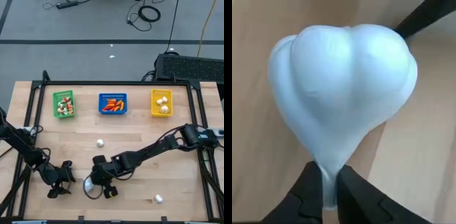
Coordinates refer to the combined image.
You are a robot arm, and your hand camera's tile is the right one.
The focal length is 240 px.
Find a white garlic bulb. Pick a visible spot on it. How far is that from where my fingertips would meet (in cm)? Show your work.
Where the fingertips would meet: pixel (334, 173), depth ≈ 10.9 cm
White garlic bulb: pixel (343, 81), depth ≈ 9.3 cm
Ahead = object depth - fingertip depth = 9.3 - 10.9 = -1.6 cm
Right of the fingertips ≈ 0.2 cm
Down from the fingertips ≈ -3.8 cm
Total distance = sqrt(ahead^2 + right^2 + down^2) = sqrt((-1.6)^2 + 0.2^2 + (-3.8)^2) = 4.1 cm
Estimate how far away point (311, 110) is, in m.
0.098
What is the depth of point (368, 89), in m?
0.094
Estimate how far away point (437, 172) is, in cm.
13.8
